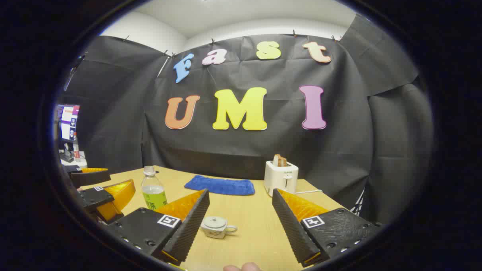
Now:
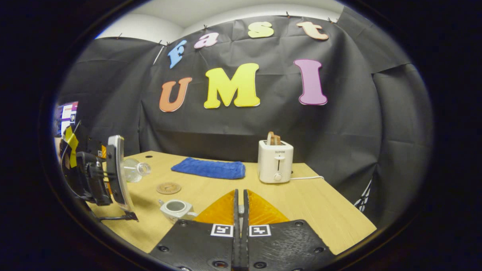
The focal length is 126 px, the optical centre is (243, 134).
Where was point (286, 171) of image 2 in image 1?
[292, 187]
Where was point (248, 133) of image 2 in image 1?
[255, 155]
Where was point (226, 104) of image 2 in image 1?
[235, 126]
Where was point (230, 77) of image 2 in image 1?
[239, 101]
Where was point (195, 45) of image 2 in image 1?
[202, 61]
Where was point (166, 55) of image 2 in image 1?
[172, 67]
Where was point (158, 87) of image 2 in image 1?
[164, 101]
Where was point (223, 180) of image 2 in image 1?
[236, 196]
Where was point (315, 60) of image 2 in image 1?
[317, 86]
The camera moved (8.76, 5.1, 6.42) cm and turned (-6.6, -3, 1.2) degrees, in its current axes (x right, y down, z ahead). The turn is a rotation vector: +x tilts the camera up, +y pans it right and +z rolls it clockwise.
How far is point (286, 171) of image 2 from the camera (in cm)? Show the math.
Same point in image 1: (292, 187)
Lens distortion: too large to triangulate
Depth by eye: about 43.9 cm
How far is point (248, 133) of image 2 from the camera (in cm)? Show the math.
Same point in image 1: (255, 155)
Lens distortion: small
Without the rotation = (255, 155) rotated by (6.6, 3, -1.2) degrees = (262, 140)
Parallax in x = 262 - 248 = 14 px
Pixels from centre = 262 - 243 = 19 px
Depth = (focal length * move right - pixels from centre * move ahead) / parallax = (126 * 8.76 - 19 * 6.42) / 14 = (1103.76 - 121.98) / 14 = 981.78 / 14 = 70.1 cm
